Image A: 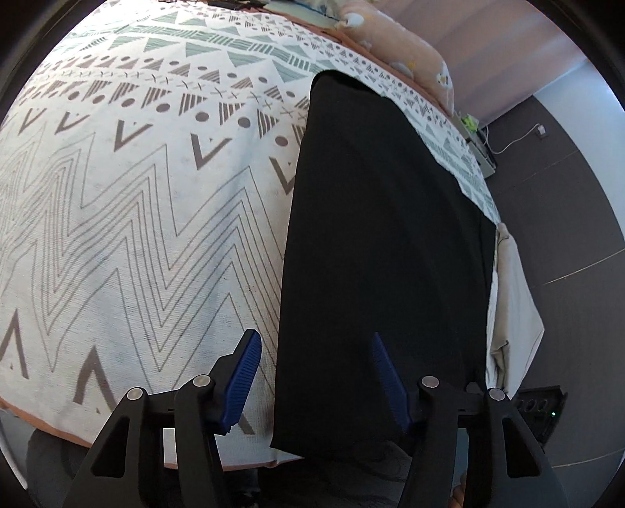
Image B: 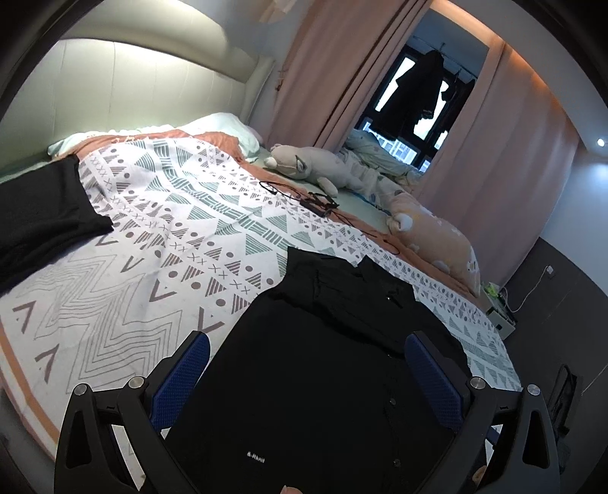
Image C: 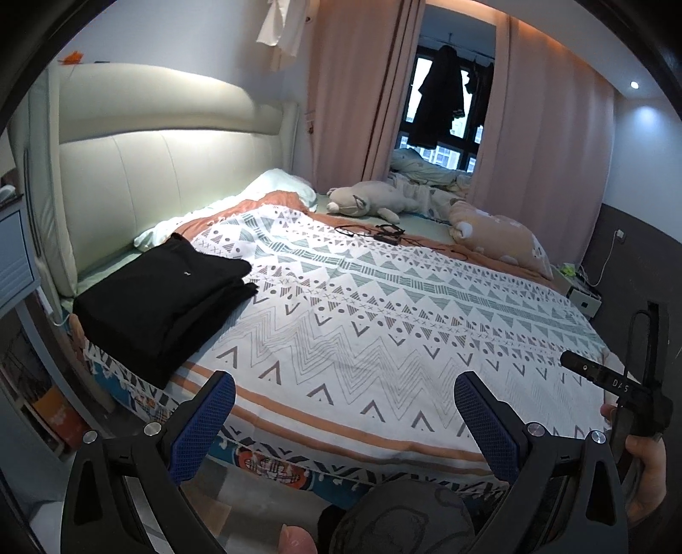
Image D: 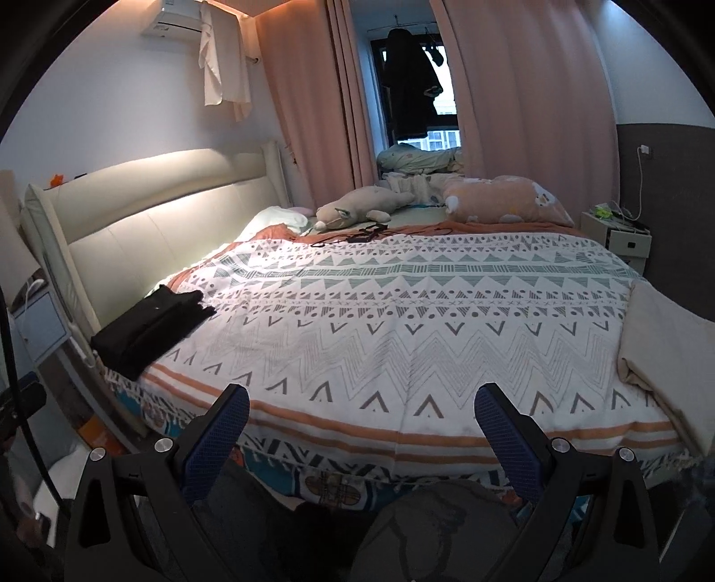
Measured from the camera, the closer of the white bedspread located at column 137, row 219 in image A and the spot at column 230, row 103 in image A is the white bedspread located at column 137, row 219 in image A.
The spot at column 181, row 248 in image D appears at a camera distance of 104 cm.
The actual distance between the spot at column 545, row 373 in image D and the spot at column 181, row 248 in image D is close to 136 cm.
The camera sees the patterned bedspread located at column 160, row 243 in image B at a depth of 33 cm.
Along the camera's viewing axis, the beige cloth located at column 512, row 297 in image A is 35 cm out.
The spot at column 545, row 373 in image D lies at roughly 36 cm from the camera.
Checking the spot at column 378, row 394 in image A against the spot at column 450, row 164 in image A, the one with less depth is the spot at column 378, row 394 in image A.
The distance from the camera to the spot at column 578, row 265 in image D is 62 cm.
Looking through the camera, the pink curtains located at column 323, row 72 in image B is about 119 cm away.
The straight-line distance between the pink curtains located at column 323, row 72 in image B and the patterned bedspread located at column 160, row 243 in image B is 157 cm.
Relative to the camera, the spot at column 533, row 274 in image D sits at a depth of 63 cm.
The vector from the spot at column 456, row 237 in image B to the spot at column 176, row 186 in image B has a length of 127 cm.
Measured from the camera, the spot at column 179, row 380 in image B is 7 cm away.
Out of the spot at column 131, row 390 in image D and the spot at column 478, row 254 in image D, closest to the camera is the spot at column 131, row 390 in image D.
